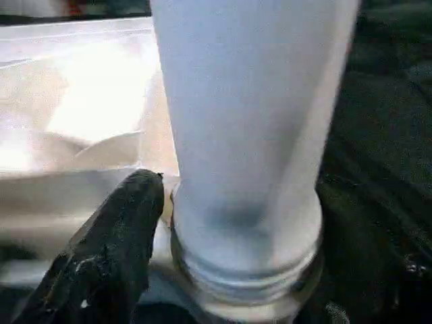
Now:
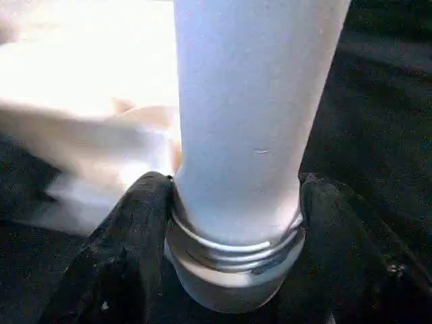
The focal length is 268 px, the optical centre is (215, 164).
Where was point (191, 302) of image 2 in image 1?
out of view
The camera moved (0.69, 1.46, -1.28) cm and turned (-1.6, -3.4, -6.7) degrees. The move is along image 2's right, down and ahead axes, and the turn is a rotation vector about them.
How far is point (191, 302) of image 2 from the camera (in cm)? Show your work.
Match in image 1: out of view, so can't triangulate
Depth by eye ≈ 13.1 cm
